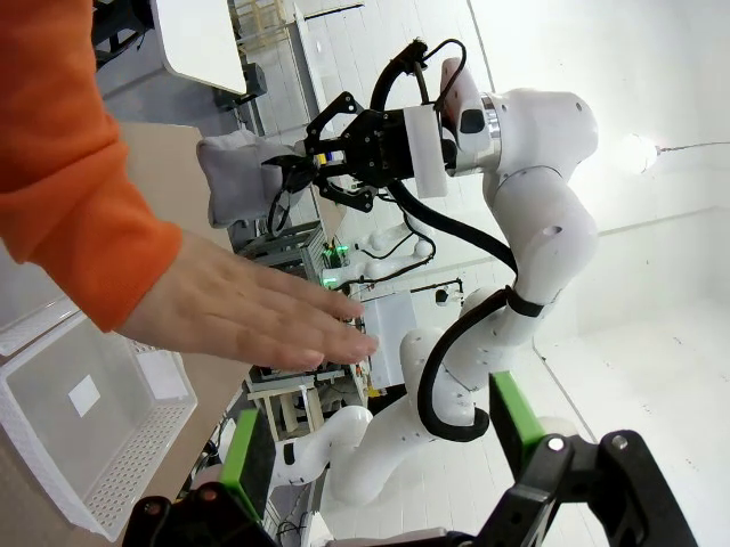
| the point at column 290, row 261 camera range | 259cm |
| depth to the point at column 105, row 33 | 124cm |
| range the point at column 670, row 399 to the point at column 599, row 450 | 380cm |
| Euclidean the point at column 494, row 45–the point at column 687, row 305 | 363cm |
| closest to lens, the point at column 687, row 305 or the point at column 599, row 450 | the point at column 599, row 450 |
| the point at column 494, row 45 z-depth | 329cm |
